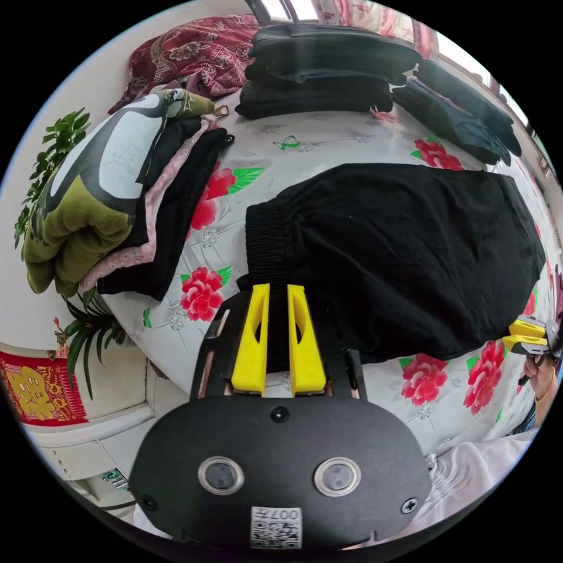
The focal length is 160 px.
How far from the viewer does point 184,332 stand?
19.5cm

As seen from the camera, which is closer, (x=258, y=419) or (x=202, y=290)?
(x=258, y=419)

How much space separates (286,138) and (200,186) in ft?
0.571

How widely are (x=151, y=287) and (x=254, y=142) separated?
0.309 m

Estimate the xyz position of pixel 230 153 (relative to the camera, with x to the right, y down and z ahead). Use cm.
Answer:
(-10.1, -25.1, 24.4)

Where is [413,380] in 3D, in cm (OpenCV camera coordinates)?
(15.2, 11.0, 13.7)

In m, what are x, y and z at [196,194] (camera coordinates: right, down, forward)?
(-0.140, -0.146, 0.220)

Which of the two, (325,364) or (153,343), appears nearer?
(325,364)

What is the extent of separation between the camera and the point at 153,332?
0.207 meters

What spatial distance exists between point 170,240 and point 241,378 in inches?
8.90

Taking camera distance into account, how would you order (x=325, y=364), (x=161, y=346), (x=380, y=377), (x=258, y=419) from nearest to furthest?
(x=258, y=419), (x=325, y=364), (x=380, y=377), (x=161, y=346)

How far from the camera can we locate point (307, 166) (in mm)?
207

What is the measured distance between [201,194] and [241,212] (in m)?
0.093

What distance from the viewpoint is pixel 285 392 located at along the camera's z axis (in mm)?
157

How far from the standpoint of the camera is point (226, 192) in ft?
0.738

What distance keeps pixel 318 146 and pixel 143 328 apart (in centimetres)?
42.2

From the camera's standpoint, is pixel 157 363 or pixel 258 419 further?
pixel 157 363

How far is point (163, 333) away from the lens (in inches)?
7.96

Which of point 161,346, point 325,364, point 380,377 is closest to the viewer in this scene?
point 325,364

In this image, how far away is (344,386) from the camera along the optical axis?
5.9cm

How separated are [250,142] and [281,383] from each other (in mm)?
395

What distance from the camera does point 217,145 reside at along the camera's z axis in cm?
22.2

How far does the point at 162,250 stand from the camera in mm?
190
